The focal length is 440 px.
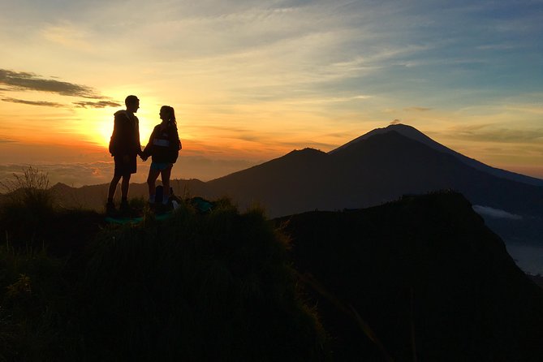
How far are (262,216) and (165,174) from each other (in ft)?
8.78

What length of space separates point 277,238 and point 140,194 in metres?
4.44

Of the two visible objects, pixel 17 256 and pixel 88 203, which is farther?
pixel 88 203

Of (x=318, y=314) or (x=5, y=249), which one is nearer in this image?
(x=5, y=249)

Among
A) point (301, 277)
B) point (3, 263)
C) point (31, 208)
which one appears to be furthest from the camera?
point (31, 208)

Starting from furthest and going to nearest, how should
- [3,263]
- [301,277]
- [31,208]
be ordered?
[31,208]
[3,263]
[301,277]

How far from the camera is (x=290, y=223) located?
13.2 meters

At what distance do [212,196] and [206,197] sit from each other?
12cm

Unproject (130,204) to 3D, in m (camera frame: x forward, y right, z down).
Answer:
(9.12, -2.93, 0.50)

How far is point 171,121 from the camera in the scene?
28.2 feet

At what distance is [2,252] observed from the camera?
6184mm

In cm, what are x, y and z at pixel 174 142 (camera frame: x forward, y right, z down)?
(864, -189, -76)

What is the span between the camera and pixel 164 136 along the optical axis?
8.51m

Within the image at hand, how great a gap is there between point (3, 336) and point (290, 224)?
9.36m

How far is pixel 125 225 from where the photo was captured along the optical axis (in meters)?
6.06

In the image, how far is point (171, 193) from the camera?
9047mm

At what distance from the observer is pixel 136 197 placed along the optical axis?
9625mm

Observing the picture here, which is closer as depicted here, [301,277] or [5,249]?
[301,277]

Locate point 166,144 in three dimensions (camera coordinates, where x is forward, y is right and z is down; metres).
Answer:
(8.54, -2.03, -0.72)

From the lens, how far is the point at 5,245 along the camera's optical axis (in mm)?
7277

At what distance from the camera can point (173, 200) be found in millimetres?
8273

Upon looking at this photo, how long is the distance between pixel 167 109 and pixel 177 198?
1.76 m

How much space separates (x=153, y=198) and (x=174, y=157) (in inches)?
36.3
